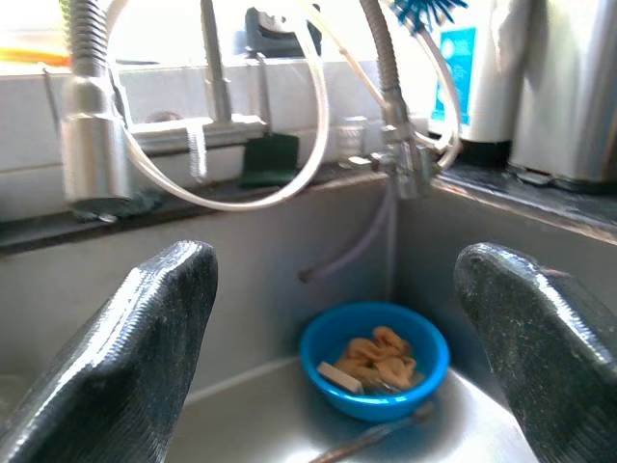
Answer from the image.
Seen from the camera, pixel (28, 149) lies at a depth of 35 cm.
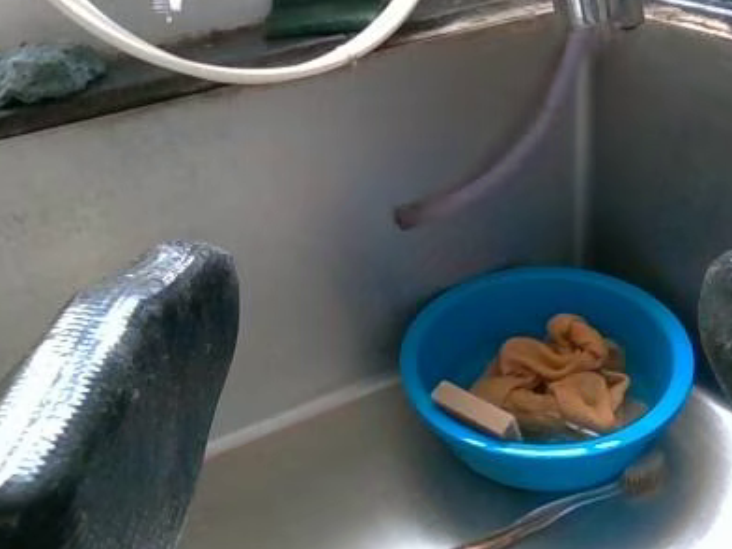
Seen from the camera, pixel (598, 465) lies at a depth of 38 cm.
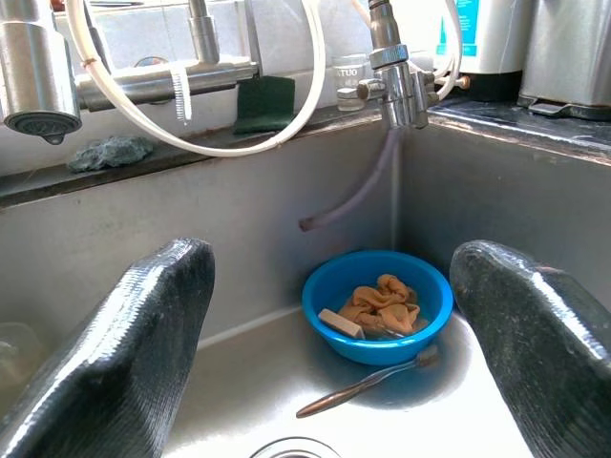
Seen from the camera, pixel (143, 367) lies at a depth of 6 cm.
